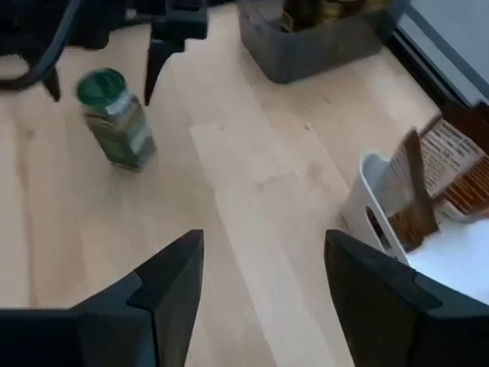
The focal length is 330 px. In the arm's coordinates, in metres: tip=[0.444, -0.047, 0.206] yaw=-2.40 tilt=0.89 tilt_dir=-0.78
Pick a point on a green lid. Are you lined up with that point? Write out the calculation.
Green lid: at (101, 87)
Going straight down, the gripper lands at: (260, 326)
Offset right in the picture ~ -0.132 m
Offset up in the picture ~ 0.180 m
Picture right, in the arm's axes = (cos(yaw), sin(yaw)) = (cos(-2.40), sin(-2.40)) = (-0.737, -0.675)
Picture up, in the arm's axes = (-sin(yaw), cos(yaw)) = (0.675, -0.737)
Move = offset right * picture right + offset up * picture up = -0.132 * (-0.737, -0.675) + 0.180 * (0.675, -0.737) = (0.219, -0.044) m
Target = tip + move = (0.444, -0.047) + (0.219, -0.044) = (0.663, -0.091) m
Distance to move = sqrt(0.219**2 + (-0.044)**2) = 0.223 m
Lined up (within 0.02 m)? 0.223 >= 0.02, so no
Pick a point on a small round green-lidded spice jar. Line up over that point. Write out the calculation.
Small round green-lidded spice jar: at (114, 115)
Going straight down, the gripper lands at: (260, 326)
Offset right in the picture ~ -0.124 m
Offset up in the picture ~ 0.161 m
Picture right, in the arm's axes = (cos(yaw), sin(yaw)) = (cos(-2.40), sin(-2.40)) = (-0.737, -0.675)
Picture up, in the arm's axes = (-sin(yaw), cos(yaw)) = (0.675, -0.737)
Move = offset right * picture right + offset up * picture up = -0.124 * (-0.737, -0.675) + 0.161 * (0.675, -0.737) = (0.200, -0.035) m
Target = tip + move = (0.444, -0.047) + (0.200, -0.035) = (0.644, -0.082) m
Distance to move = sqrt(0.200**2 + (-0.035)**2) = 0.203 m
Lined up already (within 0.02 m)? 0.203 >= 0.02, so no
